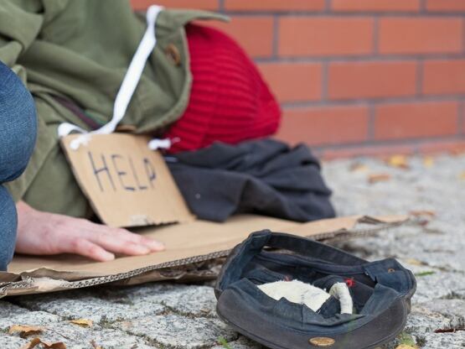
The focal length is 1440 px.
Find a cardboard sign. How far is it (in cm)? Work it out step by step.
Position in the image: (126, 180)
Endpoints: (64, 138), (189, 221)
Span in the image = √((189 − 64)² + (221 − 138)²) = 150 px
Actual span ≈ 21.0 cm
Depth = focal length × actual span / span in the image = 1440 × 21.0 / 150 = 201.6 cm
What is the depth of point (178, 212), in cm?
206.2
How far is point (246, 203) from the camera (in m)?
2.07
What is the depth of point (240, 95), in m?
2.07
